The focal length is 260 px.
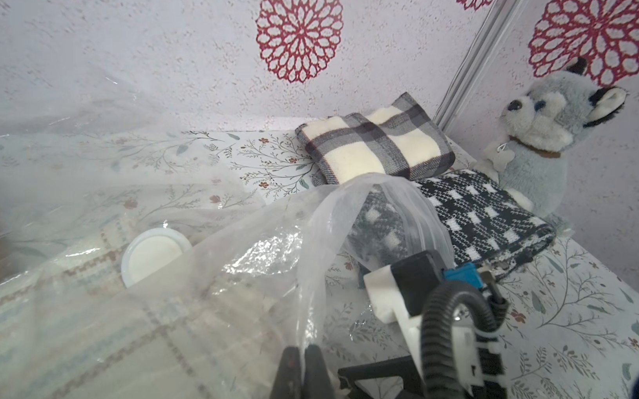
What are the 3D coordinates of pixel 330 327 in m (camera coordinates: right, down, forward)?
(0.010, 0.126, 0.270)

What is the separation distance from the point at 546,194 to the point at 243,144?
0.521 meters

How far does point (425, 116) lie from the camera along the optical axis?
52.6 cm

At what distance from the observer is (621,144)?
480mm

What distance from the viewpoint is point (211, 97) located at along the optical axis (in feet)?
1.614

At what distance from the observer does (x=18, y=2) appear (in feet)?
1.070

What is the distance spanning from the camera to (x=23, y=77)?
1.197 feet

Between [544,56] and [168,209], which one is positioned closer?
[168,209]

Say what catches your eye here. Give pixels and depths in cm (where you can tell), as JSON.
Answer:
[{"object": "vacuum bag", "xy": [260, 238]}, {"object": "grey plush wolf", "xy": [541, 140], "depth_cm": 41.2}, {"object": "round white valve cap", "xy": [154, 255], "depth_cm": 25.0}, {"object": "cream-and-grey plaid scarf", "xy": [377, 149], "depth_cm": 44.6}, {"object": "black-and-white scarf", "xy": [479, 222], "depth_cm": 36.8}]

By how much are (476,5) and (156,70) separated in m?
0.652

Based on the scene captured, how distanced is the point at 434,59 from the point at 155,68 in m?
0.586

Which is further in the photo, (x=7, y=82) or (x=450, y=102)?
(x=450, y=102)

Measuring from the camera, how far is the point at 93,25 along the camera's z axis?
1.205 ft

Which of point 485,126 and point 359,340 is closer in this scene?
point 359,340

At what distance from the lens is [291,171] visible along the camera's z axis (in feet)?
1.507

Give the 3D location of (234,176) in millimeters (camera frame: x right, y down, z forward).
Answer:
(-137, -33, 417)

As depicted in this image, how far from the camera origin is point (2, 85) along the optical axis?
359 millimetres

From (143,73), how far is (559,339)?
690 millimetres
